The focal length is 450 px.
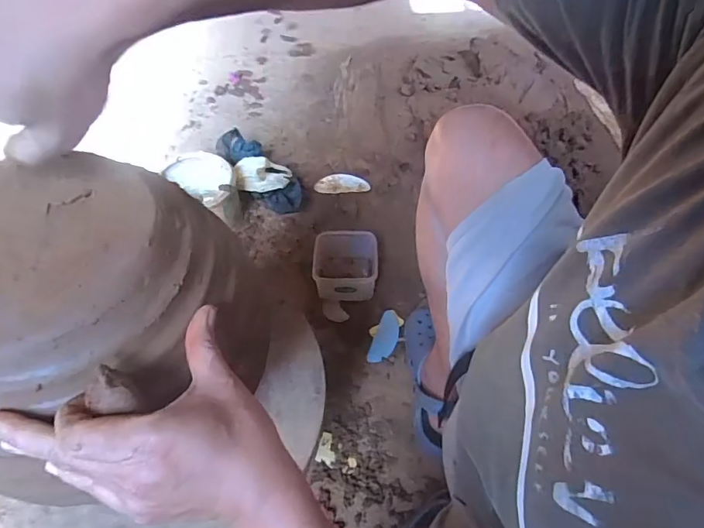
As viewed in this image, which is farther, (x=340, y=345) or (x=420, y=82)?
(x=420, y=82)

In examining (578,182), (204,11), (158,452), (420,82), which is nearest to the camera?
(158,452)

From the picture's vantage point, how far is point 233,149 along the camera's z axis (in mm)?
1092

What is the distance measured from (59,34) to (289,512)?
1.013 feet

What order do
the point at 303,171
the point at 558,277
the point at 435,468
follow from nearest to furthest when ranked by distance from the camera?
the point at 558,277
the point at 435,468
the point at 303,171

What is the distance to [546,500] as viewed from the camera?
10.27 inches

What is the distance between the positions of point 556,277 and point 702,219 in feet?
0.37

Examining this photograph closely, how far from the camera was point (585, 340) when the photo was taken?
26.7cm

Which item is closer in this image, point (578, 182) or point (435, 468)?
point (435, 468)

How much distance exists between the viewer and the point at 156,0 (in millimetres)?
262

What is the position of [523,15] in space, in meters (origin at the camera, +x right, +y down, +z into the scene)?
(0.106, -0.154, 0.280)

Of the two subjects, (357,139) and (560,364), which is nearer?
(560,364)

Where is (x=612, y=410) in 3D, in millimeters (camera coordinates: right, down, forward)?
(130, 73, 228)

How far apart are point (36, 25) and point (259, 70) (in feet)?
4.14

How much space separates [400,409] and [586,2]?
0.72 meters

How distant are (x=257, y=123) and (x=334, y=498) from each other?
3.299 feet

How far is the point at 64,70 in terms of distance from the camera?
0.837ft

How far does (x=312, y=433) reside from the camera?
0.55m

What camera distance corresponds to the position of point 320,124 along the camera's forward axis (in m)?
1.30

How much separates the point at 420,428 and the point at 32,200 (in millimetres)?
615

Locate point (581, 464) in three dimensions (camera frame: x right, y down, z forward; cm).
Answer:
(12.2, 10.6, 24.1)

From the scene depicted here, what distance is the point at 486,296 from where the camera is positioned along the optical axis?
567 mm

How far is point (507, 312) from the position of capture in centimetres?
56.3
